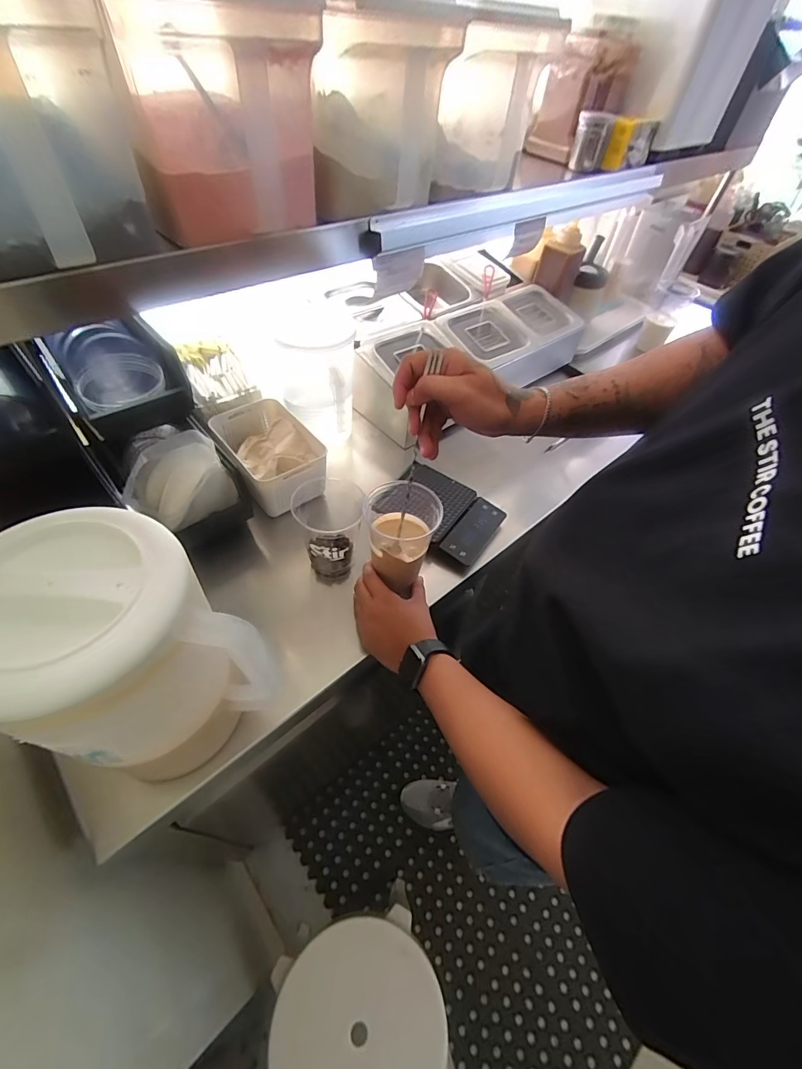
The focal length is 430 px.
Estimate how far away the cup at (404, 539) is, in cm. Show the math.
Opposite edges: (403, 480), (404, 599)
Actual span ≈ 15.5 cm
Span in pixels = √((404 − 403)² + (599 − 480)²) = 119 px
Distance from the camera = focal length × actual span / span in pixels = 430 × 15.5 / 119 = 56.0 cm
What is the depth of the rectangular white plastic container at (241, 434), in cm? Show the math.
Opposite edges: (221, 413), (289, 512)
Actual span ≈ 19.3 cm
Span in pixels = √((289 − 221)² + (512 − 413)²) = 120 px
Distance from the camera = focal length × actual span / span in pixels = 430 × 19.3 / 120 = 69.2 cm
